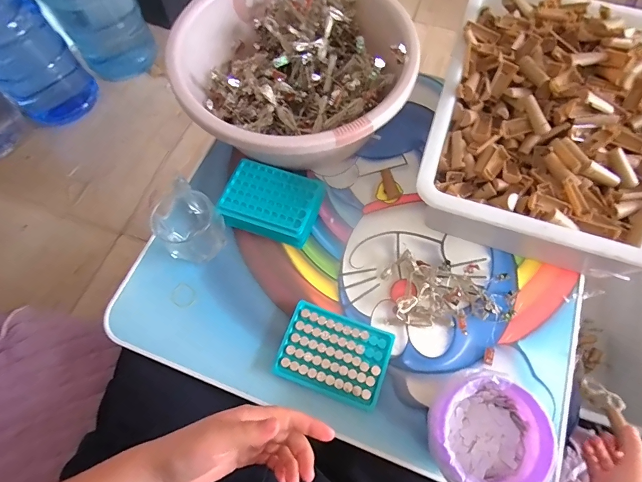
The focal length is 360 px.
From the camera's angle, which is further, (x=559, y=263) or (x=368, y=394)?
(x=559, y=263)

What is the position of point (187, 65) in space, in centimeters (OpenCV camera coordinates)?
(-18.7, -24.9, 52.2)

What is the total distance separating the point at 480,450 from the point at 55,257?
133.5 cm

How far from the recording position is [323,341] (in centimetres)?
44.9

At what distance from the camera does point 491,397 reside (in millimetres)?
388

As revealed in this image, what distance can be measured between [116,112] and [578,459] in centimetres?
150.2

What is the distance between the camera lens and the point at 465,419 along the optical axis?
38.8 cm

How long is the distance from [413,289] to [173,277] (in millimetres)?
322

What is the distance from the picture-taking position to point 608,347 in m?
0.788

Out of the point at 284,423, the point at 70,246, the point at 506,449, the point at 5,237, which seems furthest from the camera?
the point at 70,246

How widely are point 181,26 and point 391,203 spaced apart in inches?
14.73

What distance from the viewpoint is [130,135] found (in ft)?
4.144

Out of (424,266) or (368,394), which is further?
(424,266)

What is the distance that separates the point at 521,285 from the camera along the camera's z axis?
0.483 meters

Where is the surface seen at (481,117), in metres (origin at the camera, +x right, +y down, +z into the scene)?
(0.211, -0.161, 0.461)

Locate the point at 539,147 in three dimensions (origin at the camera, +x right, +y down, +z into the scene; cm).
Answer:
(27.7, -11.8, 44.2)

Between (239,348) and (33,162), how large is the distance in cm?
117.0

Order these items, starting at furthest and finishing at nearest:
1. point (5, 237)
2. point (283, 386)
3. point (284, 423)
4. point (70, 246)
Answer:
point (70, 246) → point (5, 237) → point (283, 386) → point (284, 423)

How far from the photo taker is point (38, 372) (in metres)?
0.541

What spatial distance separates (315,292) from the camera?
489mm

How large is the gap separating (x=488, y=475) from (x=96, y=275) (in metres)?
1.075

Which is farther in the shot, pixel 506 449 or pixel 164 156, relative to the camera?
pixel 164 156

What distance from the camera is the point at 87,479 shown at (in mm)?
316
